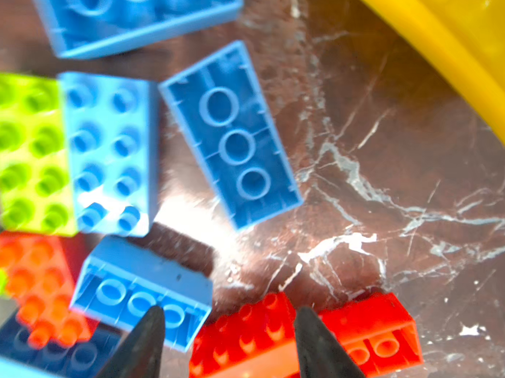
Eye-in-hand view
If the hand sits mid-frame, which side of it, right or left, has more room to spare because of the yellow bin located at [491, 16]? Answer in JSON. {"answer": "left"}
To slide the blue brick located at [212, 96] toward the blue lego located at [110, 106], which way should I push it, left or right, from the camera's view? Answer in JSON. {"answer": "left"}
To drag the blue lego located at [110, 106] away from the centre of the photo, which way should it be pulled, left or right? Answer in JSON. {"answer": "left"}
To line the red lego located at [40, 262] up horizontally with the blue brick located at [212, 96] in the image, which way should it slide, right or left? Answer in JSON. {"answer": "right"}
